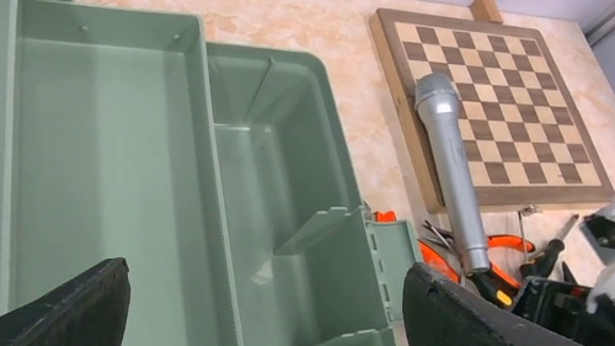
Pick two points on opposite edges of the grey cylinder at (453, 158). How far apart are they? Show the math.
Physical size ≈ 22.7 cm
Endpoints: (429, 75), (486, 269)
Size in the image = √((486 − 429)² + (269 − 75)²) = 202 px
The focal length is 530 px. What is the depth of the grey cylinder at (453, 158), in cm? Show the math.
Depth = focal length × physical size ÷ size in the image = 530 × 22.7 ÷ 202 = 59.6 cm
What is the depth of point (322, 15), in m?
0.696
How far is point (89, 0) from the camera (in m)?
0.584
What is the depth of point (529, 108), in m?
0.713
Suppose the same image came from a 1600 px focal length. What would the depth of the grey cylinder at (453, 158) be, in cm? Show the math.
Depth = focal length × physical size ÷ size in the image = 1600 × 22.7 ÷ 202 = 179.8 cm
